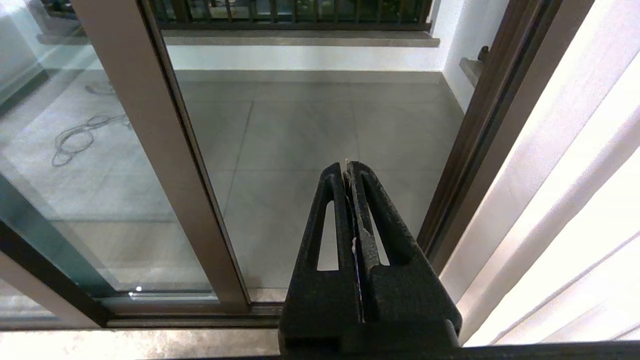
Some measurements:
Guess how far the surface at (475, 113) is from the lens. about 55.4 centimetres
